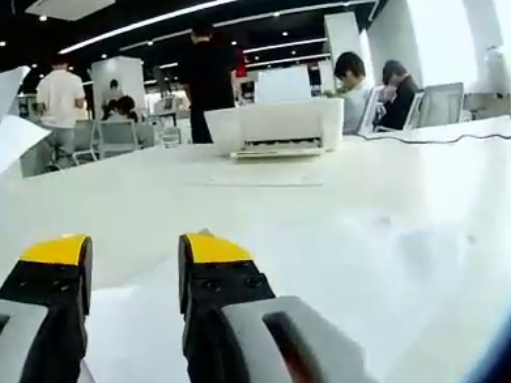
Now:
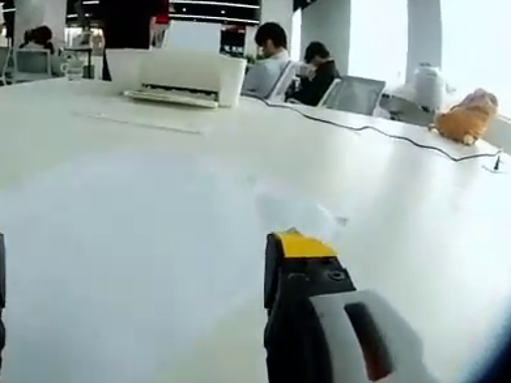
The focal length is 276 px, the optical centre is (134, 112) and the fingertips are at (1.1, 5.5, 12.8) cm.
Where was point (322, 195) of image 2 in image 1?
[448, 219]
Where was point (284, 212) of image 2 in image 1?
[423, 249]
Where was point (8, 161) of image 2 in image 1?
[135, 243]
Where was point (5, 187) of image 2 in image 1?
[142, 273]
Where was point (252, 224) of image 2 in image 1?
[398, 272]
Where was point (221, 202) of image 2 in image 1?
[365, 254]
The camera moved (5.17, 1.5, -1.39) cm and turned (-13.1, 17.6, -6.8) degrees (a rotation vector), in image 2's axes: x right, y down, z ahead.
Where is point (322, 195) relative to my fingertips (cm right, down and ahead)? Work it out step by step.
Match in image 1: (448, 219)
Lens distortion: too large to triangulate
Depth by eye: about 26.1 cm
Right of the camera: about 22.3 cm
Down from the camera: about 9.8 cm
Offset = (right, down, depth) - fingertips = (22.3, 9.8, 26.1) - (1.1, 5.5, 12.8) = (21.2, 4.3, 13.3) cm
Between the fingers? no
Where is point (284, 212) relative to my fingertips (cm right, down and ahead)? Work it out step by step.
Match in image 1: (423, 249)
Lens distortion: too large to triangulate
Depth by eye: about 23.3 cm
Right of the camera: about 15.0 cm
Down from the camera: about 9.9 cm
Offset = (right, down, depth) - fingertips = (15.0, 9.9, 23.3) - (1.1, 5.5, 12.8) = (13.9, 4.4, 10.5) cm
Between the fingers? no
